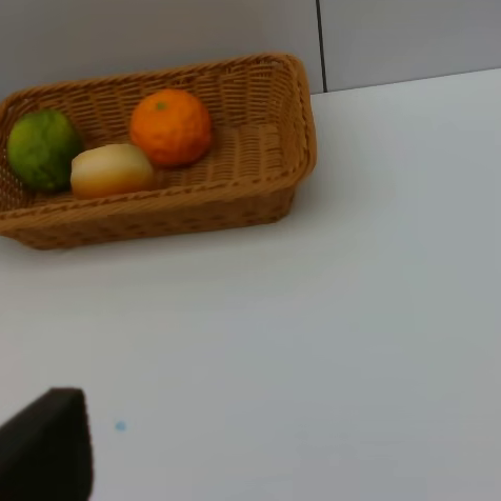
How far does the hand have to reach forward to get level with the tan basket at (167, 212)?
38 centimeters
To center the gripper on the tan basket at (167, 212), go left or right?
Left
